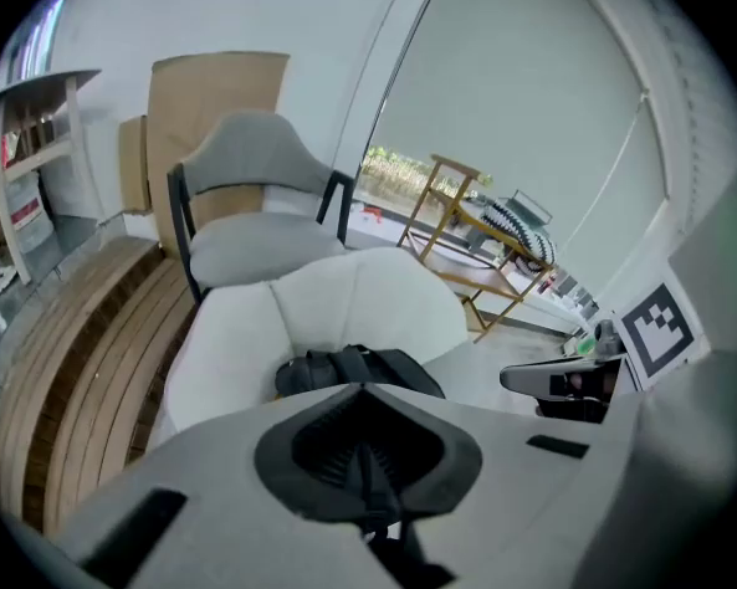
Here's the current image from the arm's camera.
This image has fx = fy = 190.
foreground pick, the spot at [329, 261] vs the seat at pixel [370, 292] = the spot at [329, 261]
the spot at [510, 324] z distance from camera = 142.1cm
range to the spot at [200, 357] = 28.7cm
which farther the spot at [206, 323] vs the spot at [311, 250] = the spot at [311, 250]
